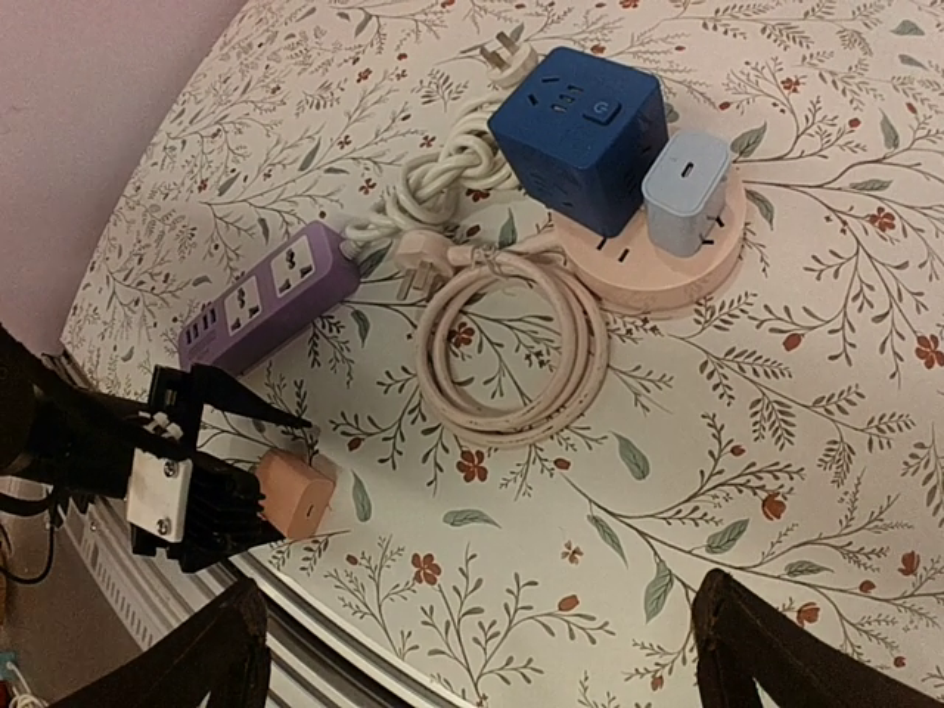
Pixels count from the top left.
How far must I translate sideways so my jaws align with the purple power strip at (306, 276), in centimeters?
To be in line with the purple power strip, the fingertips should slide 10.7 cm left.
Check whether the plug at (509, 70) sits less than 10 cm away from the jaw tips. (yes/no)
No
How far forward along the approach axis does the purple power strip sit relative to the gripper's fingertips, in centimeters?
For the fingertips to be even with the purple power strip, the arm must advance 23.7 cm.
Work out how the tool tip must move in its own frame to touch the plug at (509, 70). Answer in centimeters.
The TCP reaches the plug at (509, 70) after a tool-frame translation of 2.2 cm right, 12.8 cm up and 25.9 cm forward.
